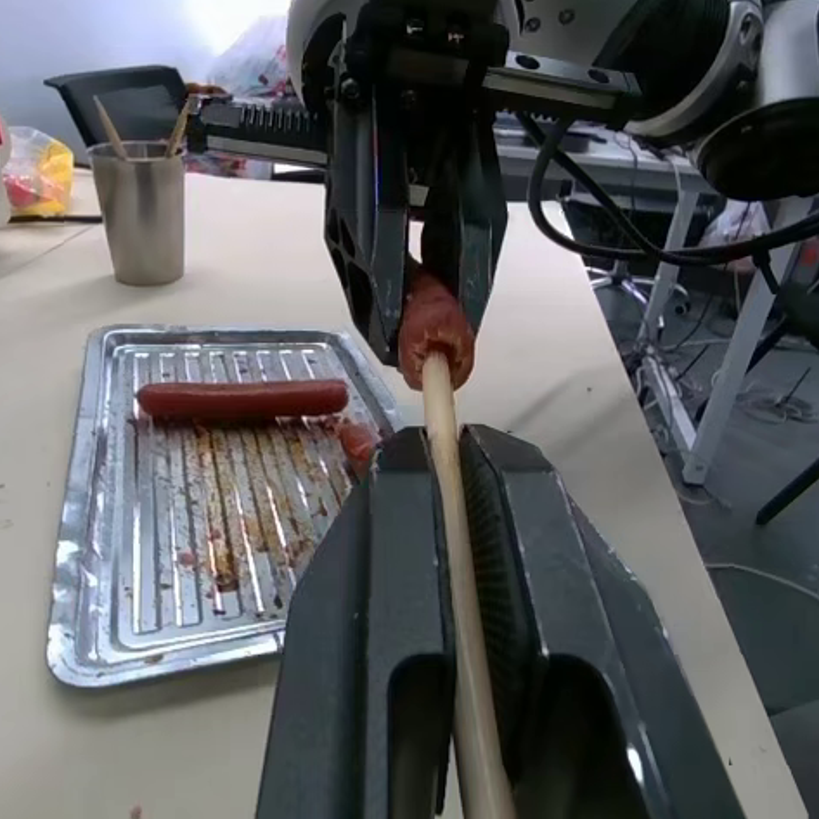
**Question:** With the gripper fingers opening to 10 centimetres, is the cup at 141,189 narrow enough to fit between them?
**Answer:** Yes.

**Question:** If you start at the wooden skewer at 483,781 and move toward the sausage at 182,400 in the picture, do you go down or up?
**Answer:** Up.

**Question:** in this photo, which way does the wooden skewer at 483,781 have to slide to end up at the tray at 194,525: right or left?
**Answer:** Left.

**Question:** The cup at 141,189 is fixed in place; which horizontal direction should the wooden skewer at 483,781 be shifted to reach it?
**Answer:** Left.

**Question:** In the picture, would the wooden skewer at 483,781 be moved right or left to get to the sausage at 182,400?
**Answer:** Left.

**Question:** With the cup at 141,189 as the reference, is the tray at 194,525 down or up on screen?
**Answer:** Down.

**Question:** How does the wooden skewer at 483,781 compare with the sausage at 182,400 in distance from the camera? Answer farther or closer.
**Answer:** Closer.

